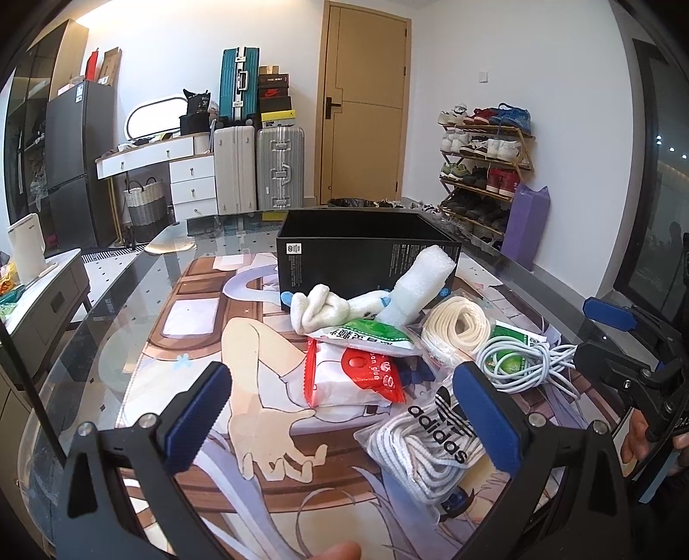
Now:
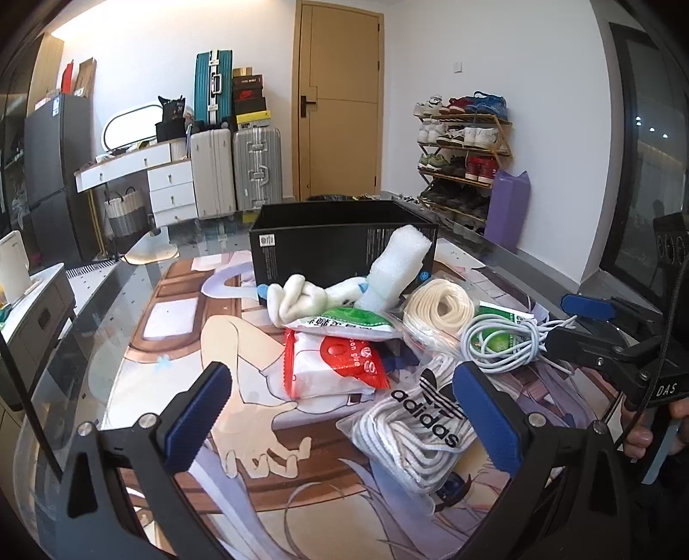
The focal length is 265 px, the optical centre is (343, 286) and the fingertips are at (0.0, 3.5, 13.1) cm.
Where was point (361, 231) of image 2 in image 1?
[386, 245]
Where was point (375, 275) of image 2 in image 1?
[398, 292]
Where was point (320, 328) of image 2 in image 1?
[343, 340]
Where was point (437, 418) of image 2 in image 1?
[448, 435]
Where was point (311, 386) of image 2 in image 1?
[331, 395]
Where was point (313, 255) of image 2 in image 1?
[337, 265]
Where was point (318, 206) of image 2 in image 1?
[344, 215]
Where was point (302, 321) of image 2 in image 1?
[325, 331]
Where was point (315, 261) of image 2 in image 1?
[338, 271]
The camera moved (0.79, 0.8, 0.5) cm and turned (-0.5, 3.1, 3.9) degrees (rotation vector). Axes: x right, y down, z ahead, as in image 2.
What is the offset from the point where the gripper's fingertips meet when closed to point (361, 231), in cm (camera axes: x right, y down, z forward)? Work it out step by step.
In image 1: (386, 245)
Lens distortion: small
Without the rotation = (386, 245) rotated by (0.5, -3.1, -3.9) degrees = (369, 241)
Shift in y = 241 - 231 = 10 px
Pixels from centre = 241 - 286 = -45 px
Depth = (focal length × move down - pixels from centre × move ahead) / shift = (265 × 0.8 - (-45) × 0.5) / 10 = (212 - (-22.5)) / 10 = 234.5 / 10 = 23.4 cm
Right of the camera = (x - centre x) × depth / focal length = (361 - 343) × 23.4 / 265 = 1.6 cm
Down from the camera = (y - centre y) × depth / focal length = (231 - 286) × 23.4 / 265 = -4.9 cm
From the fingertips = (right, down, depth) - fingertips = (1.6, -4.9, 23.4) - (0.0, 3.5, 13.1) = (1.6, -8.4, 10.3) cm
Would the fingertips close on that exact spot? no
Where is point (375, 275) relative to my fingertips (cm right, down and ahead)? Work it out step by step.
In image 1: (398, 292)
Lens distortion: too large to triangulate
Depth by eye ≈ 19.2 cm
Right of the camera = (x - centre x) × depth / focal length = (375 - 343) × 19.2 / 265 = 2.3 cm
Down from the camera = (y - centre y) × depth / focal length = (275 - 286) × 19.2 / 265 = -0.8 cm
From the fingertips = (right, down, depth) - fingertips = (2.3, -0.8, 19.2) - (0.0, 3.5, 13.1) = (2.3, -4.3, 6.1) cm
Would the fingertips close on that exact spot? no
